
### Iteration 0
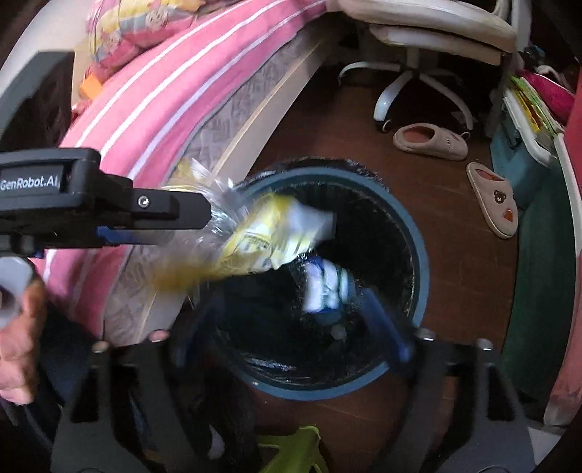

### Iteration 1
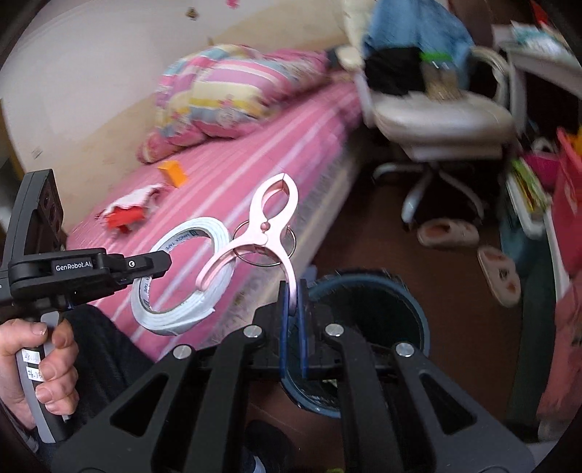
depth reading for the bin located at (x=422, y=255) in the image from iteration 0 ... 20.8 centimeters
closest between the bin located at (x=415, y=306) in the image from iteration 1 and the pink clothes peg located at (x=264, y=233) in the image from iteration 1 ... The pink clothes peg
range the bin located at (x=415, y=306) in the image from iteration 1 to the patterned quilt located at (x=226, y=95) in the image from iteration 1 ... 81.0 centimeters
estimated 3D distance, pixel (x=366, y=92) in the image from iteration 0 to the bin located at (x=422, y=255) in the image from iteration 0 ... 83.9 centimeters
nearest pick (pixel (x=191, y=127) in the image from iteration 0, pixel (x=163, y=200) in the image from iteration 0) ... Pixel (x=163, y=200) in the image from iteration 0
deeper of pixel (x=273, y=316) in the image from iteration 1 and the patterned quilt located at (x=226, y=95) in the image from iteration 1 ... The patterned quilt located at (x=226, y=95) in the image from iteration 1
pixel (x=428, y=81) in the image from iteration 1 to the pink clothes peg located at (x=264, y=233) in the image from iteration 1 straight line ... 88.1 centimeters
